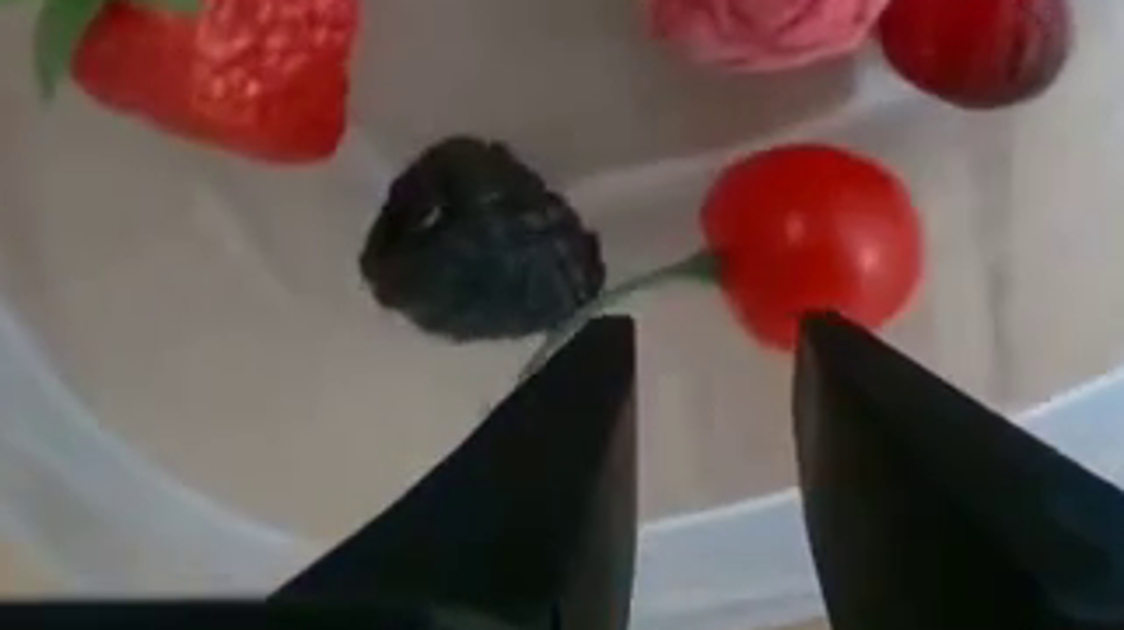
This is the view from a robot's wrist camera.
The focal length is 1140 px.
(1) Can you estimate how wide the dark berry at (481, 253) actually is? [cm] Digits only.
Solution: 2.6
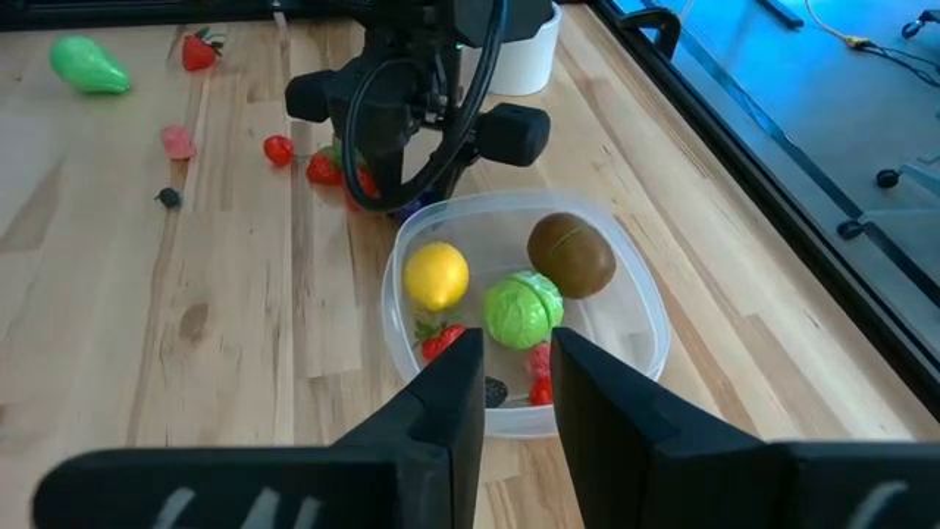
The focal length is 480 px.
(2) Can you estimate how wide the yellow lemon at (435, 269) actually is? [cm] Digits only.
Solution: 4.2
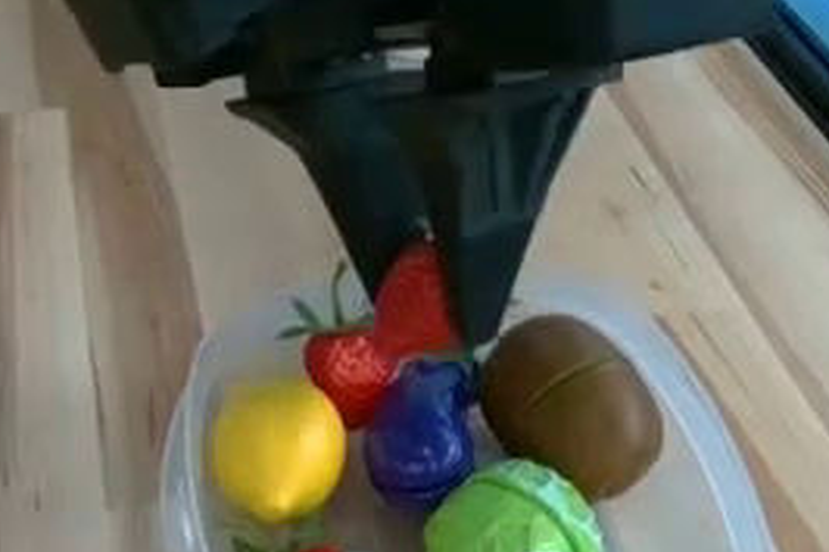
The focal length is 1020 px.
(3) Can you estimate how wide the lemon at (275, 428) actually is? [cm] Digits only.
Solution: 4.2
